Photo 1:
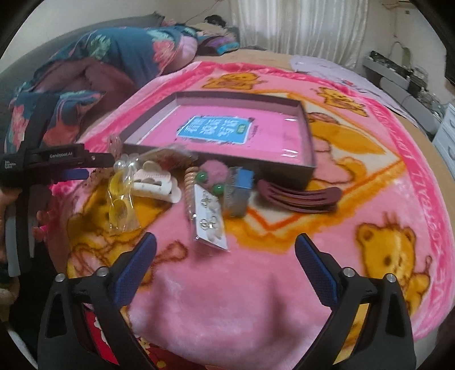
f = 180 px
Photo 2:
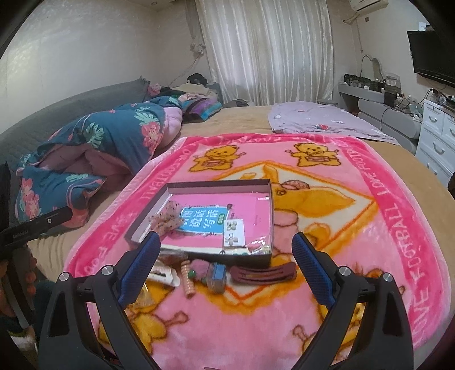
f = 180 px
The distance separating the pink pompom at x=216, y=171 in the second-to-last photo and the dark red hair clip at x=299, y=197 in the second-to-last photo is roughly 0.10 metres.
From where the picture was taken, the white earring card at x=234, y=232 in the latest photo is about 0.33 metres away.
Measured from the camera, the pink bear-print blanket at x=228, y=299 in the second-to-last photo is 0.13 metres away.
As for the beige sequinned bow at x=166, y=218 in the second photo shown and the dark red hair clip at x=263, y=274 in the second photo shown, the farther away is the beige sequinned bow.
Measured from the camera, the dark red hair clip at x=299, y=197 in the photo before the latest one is 0.19 metres away.
